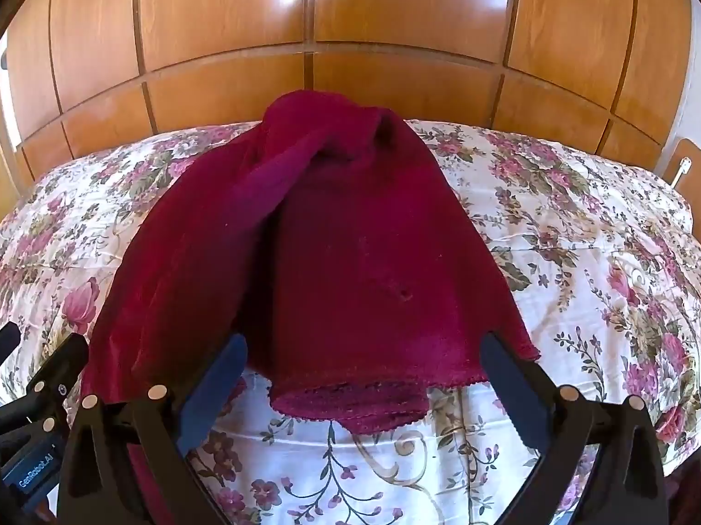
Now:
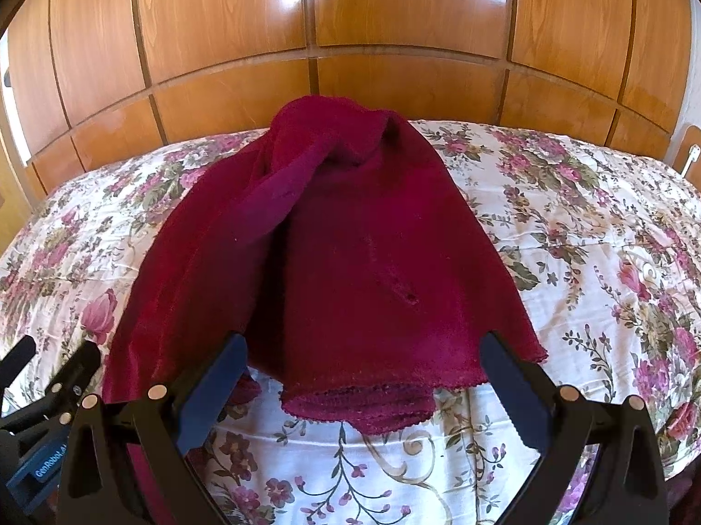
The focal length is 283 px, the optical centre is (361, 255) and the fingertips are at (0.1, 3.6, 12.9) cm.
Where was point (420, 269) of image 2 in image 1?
[412, 264]
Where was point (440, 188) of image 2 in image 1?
[433, 187]
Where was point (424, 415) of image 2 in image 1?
[417, 414]
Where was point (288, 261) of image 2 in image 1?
[277, 254]
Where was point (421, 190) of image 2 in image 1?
[413, 187]
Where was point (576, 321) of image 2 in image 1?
[567, 323]
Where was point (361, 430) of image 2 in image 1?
[352, 429]
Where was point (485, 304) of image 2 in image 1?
[478, 302]
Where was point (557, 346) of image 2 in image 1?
[549, 347]
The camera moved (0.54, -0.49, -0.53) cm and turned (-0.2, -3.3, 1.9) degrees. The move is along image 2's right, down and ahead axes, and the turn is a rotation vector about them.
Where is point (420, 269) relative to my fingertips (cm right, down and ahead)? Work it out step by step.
Same point in image 1: (412, 264)
Lens distortion: small
With the camera's turn undone = (412, 264) rotated by (0.2, 3.3, -1.9) degrees = (429, 261)
Shift in x = 429 - 420 = 9 px, too small to triangulate
Estimated depth ≈ 18.5 cm
Right of the camera = (x - centre x) * depth / focal length = (420 - 361) * 18.5 / 283 = 3.9 cm
Down from the camera = (y - centre y) * depth / focal length = (269 - 255) * 18.5 / 283 = 0.9 cm
Offset = (right, down, depth) - fingertips = (3.9, 0.9, 18.5) - (0.1, 3.6, 12.9) = (3.8, -2.7, 5.6) cm
Between the fingers? no
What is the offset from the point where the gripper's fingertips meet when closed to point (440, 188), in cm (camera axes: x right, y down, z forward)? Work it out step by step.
Same point in image 1: (433, 187)
Lens distortion: small
With the camera's turn undone = (433, 187) rotated by (0.2, 3.3, -1.9) degrees = (448, 182)
Shift in x = 448 - 440 = 8 px, too small to triangulate
Estimated depth ≈ 26.6 cm
Right of the camera ≈ 7.7 cm
Down from the camera ≈ -6.6 cm
Offset = (right, down, depth) - fingertips = (7.7, -6.6, 26.6) - (0.1, 3.6, 12.9) = (7.6, -10.2, 13.7) cm
Between the fingers? no
